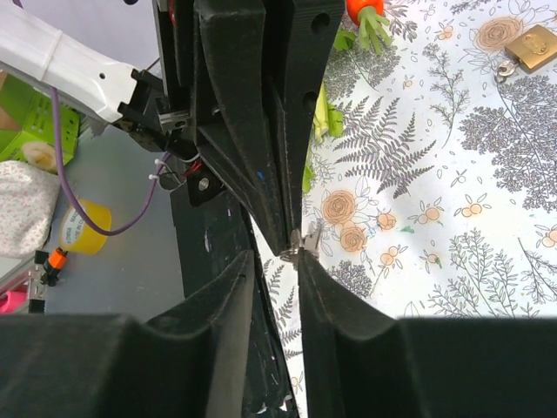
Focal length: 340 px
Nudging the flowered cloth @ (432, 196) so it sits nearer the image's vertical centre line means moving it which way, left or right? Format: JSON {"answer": "left"}
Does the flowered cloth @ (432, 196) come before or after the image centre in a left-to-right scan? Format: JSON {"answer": "after"}
